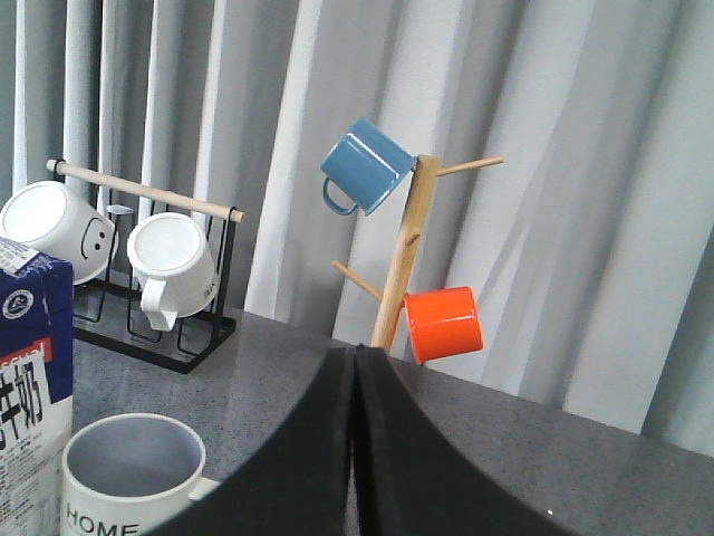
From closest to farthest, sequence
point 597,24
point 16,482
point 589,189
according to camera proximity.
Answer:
point 16,482, point 597,24, point 589,189

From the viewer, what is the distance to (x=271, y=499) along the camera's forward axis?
6.2 centimetres

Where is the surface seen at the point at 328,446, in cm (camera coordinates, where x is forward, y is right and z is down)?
(7.5, -0.3, 2.6)

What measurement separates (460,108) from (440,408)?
13.97 inches

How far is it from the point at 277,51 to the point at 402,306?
377 mm

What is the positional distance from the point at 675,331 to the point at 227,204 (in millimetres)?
591

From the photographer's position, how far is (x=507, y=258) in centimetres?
66.9

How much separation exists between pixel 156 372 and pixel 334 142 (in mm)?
355

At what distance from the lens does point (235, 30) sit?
698 mm

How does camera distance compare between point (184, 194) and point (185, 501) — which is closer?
point (185, 501)

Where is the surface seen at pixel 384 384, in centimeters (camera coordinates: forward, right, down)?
(9.4, 0.5, 2.2)

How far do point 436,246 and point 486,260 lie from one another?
0.072 metres

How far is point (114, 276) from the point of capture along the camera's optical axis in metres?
0.776

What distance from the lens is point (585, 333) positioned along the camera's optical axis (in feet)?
2.250

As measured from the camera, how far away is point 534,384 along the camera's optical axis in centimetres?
71.8

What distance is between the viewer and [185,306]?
1.945ft

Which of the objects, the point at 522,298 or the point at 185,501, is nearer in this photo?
the point at 185,501

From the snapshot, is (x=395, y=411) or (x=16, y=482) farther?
(x=16, y=482)

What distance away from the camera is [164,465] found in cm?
38.3

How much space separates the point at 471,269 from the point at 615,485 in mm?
278

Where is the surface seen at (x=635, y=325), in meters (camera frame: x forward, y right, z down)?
(0.651, 0.331, 0.083)

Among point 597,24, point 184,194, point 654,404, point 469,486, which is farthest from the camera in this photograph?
point 184,194

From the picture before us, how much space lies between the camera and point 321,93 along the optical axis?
2.265 ft
